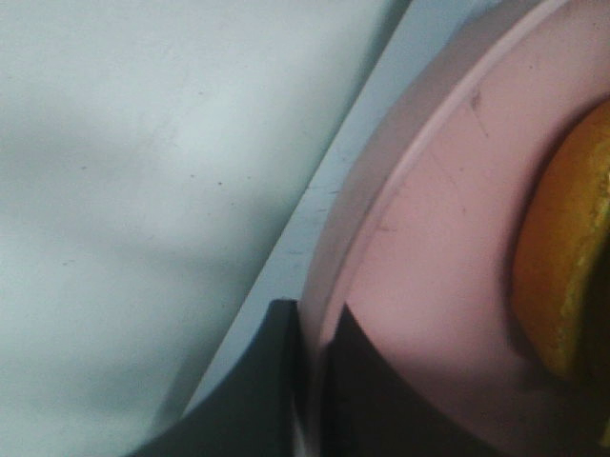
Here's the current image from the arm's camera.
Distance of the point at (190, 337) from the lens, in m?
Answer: about 0.206 meters
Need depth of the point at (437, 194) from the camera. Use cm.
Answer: about 10.9 centimeters
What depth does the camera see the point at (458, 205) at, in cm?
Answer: about 11.3 centimeters
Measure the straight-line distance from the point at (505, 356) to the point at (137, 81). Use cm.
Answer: about 14.2 centimeters
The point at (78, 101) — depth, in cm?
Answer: about 15.4 centimeters
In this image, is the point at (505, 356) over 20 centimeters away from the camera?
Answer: no
